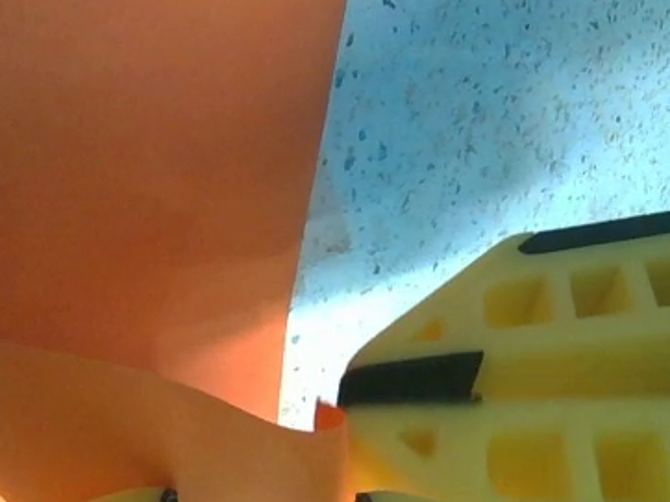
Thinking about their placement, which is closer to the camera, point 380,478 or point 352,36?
point 380,478

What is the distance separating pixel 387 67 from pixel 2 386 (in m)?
0.092

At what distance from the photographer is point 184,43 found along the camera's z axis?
10.7 cm

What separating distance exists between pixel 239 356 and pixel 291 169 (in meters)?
0.036

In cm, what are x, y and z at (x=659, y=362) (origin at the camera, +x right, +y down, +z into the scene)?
(4.5, 1.5, 10.5)

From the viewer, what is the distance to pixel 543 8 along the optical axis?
17.9 cm

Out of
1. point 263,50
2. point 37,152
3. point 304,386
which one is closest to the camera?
point 37,152

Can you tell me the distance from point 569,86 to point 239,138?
114 mm

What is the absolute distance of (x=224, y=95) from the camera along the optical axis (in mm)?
115

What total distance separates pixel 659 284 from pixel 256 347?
69 mm

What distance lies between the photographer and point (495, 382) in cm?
10.9

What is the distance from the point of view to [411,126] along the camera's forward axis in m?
0.154

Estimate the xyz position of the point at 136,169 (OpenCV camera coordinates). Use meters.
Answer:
(-0.030, -0.012, 0.106)

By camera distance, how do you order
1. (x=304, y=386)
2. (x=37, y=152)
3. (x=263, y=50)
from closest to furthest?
1. (x=37, y=152)
2. (x=263, y=50)
3. (x=304, y=386)

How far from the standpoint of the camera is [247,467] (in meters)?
0.104

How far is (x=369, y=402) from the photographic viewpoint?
0.110 meters

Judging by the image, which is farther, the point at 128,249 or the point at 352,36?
the point at 352,36

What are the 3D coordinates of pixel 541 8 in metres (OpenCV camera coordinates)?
(0.049, -0.058, 0.178)

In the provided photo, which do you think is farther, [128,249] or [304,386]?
[304,386]

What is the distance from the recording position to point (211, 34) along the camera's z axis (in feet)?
0.361

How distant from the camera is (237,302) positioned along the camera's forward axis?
0.130 m
